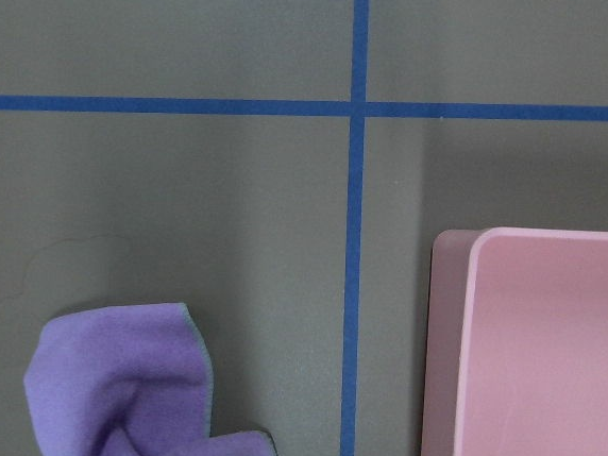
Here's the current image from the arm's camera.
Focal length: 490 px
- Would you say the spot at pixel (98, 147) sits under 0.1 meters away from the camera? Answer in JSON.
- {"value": false}
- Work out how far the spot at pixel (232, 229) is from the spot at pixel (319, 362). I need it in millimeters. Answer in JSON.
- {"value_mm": 111}
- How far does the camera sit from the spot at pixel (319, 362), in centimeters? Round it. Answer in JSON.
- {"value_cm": 34}
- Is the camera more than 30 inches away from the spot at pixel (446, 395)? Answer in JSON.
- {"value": false}
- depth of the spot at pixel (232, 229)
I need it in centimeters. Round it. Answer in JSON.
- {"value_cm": 34}
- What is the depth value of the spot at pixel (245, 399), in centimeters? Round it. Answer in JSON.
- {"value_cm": 35}
